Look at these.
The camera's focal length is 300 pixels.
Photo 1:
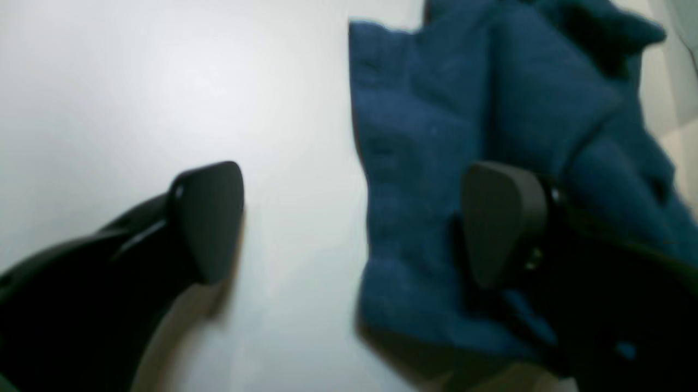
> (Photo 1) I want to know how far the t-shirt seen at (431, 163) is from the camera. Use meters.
0.152 m
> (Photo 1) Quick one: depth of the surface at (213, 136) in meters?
0.135 m
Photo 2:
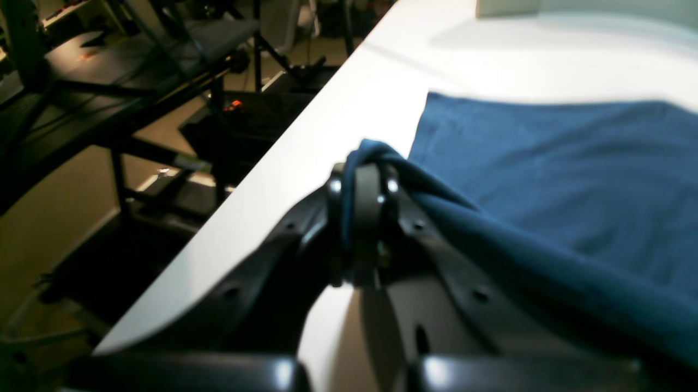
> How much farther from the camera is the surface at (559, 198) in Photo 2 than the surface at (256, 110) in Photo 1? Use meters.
0.142 m
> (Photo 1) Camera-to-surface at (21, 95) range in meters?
0.113 m
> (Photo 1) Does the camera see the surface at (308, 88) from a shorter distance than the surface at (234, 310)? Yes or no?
no
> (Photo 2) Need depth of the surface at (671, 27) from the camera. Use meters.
0.430 m
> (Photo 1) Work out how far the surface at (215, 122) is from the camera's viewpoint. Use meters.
0.137 m
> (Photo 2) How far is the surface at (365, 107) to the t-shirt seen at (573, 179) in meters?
0.276 m
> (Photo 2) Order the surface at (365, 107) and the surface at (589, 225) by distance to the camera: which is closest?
the surface at (589, 225)
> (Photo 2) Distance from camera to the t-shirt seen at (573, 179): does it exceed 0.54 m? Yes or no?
no
